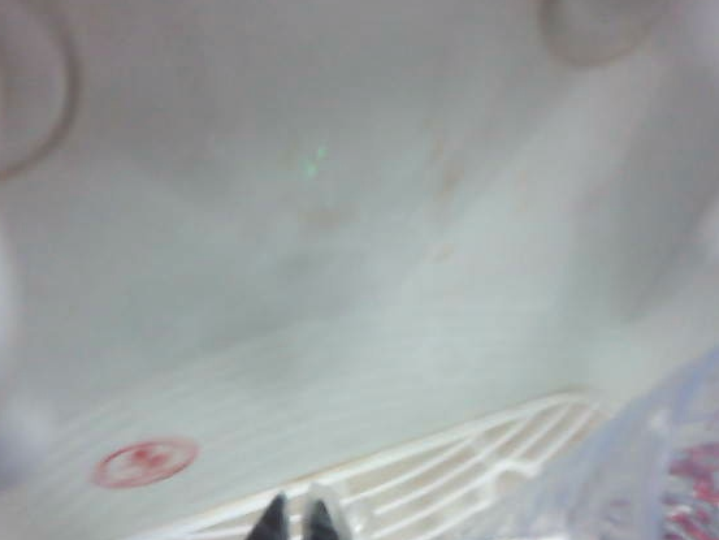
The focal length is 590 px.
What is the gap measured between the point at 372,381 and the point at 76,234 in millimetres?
99

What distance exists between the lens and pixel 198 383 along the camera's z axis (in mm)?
140

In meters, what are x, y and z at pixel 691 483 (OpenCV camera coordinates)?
(0.073, 0.047, 0.132)

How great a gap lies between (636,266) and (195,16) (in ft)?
0.479

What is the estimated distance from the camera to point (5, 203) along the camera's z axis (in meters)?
0.088

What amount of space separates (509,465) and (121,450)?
13.7 centimetres

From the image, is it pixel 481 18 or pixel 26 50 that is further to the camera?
pixel 481 18

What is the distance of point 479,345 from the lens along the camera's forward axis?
0.589 feet

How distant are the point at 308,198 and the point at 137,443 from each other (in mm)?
85

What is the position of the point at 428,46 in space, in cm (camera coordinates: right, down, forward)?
(1.1, -3.5, 9.4)

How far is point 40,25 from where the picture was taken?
0.072m

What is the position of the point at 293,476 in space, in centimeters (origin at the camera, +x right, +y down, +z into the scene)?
(-2.3, 7.2, 20.5)

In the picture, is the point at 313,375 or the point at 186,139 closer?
the point at 186,139

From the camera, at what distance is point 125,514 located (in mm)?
178

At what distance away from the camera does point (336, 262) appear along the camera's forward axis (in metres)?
0.125

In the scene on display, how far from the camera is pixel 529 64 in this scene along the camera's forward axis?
0.104m

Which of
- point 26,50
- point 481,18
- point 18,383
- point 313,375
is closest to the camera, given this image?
point 26,50

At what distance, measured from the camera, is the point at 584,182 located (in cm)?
13.6

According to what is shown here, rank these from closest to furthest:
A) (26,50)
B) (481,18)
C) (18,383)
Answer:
(26,50) → (481,18) → (18,383)

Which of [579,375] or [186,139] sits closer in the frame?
[186,139]

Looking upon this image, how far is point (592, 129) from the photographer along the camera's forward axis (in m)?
0.123

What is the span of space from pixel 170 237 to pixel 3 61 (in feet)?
0.125

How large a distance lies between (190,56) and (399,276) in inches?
2.83
